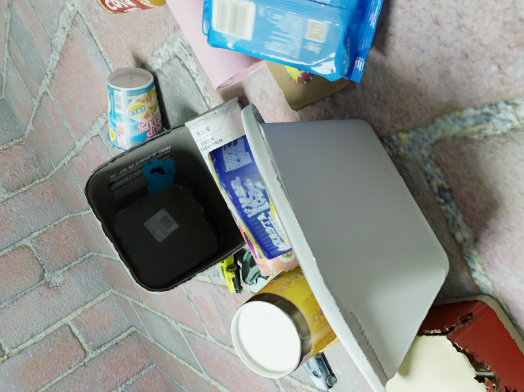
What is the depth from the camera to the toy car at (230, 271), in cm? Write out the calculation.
Edges: (227, 258), (239, 293)
True size across the view ≈ 6.1 cm
Size in the image = √((239 - 227)² + (293 - 258)²) = 37 px
Focal length ≈ 530 px
Distance from the camera = focal length × true size / size in the image = 530 × 6.1 / 37 = 87.4 cm
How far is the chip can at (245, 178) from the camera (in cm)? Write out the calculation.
Edges: (210, 109), (290, 270)
True size across the view ≈ 22.2 cm
Size in the image = √((290 - 210)² + (270 - 109)²) = 180 px
Distance from the camera = focal length × true size / size in the image = 530 × 22.2 / 180 = 65.4 cm
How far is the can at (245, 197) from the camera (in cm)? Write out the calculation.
Edges: (225, 144), (273, 258)
True size across the view ≈ 12.3 cm
Size in the image = √((273 - 225)² + (258 - 144)²) = 124 px
Distance from the camera = focal length × true size / size in the image = 530 × 12.3 / 124 = 52.6 cm
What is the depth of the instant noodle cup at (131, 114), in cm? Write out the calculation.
Edges: (127, 67), (127, 150)
True size across the view ≈ 13.1 cm
Size in the image = 150 - 67 = 83 px
Distance from the camera = focal length × true size / size in the image = 530 × 13.1 / 83 = 83.7 cm
